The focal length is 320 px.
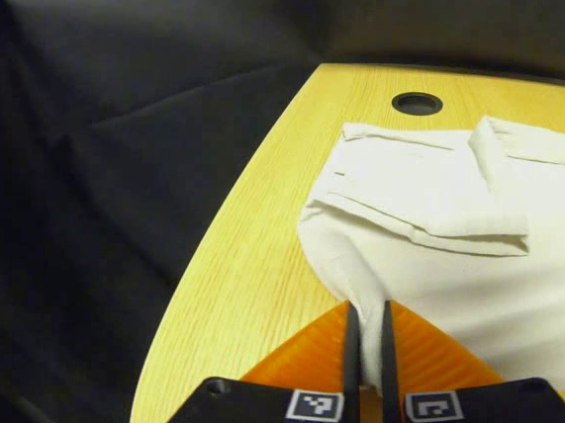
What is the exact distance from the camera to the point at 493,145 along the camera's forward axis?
6.93 inches

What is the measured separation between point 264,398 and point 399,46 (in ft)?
1.43

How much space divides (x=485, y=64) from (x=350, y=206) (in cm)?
34.0

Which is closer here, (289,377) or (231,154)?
(289,377)

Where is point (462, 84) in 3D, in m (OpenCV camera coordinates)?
(0.214, -0.178, 0.312)

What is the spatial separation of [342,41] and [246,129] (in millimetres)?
200

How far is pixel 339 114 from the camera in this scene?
301mm

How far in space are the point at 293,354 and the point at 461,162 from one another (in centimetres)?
18.1

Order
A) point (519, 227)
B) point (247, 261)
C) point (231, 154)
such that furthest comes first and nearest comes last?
1. point (231, 154)
2. point (247, 261)
3. point (519, 227)

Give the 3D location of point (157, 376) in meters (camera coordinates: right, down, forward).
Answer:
(-0.077, 0.102, 0.144)

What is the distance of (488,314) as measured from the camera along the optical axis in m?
0.12

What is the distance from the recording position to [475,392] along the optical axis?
2.39 inches

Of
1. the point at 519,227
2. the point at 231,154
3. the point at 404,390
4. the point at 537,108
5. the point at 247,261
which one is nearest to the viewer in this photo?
the point at 404,390

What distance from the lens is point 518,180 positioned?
0.560 ft

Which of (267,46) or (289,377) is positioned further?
(267,46)

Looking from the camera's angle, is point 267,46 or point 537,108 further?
point 267,46

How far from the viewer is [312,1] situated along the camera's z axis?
32.0 centimetres

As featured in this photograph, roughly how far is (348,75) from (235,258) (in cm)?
30.9

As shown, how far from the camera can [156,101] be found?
410mm

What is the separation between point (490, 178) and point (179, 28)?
0.41 m

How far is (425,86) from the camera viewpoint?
1.046 ft

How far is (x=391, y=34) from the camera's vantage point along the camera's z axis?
0.33 m

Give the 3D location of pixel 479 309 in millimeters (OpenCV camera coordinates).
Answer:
(91, 59, 126)
